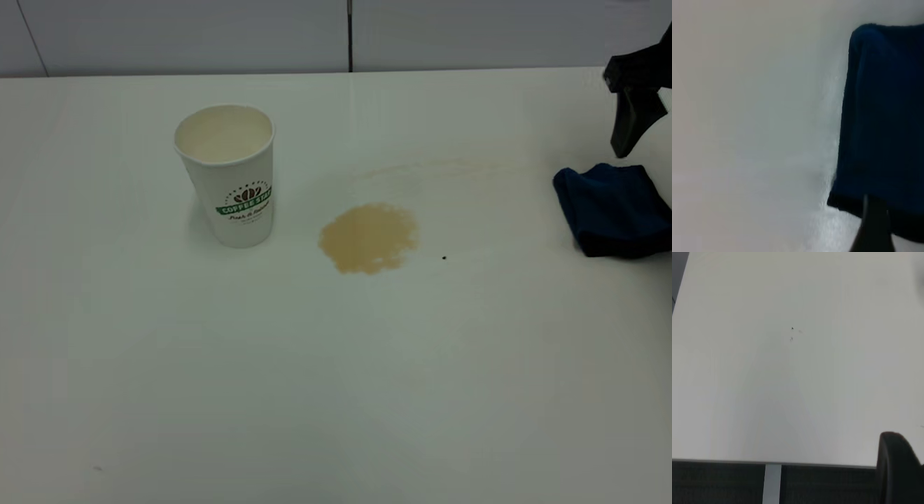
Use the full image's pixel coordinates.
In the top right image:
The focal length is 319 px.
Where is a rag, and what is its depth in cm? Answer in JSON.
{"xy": [920, 116], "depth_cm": 19.9}
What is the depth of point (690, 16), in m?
0.22
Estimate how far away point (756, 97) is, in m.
0.23
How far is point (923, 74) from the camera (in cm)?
19.7
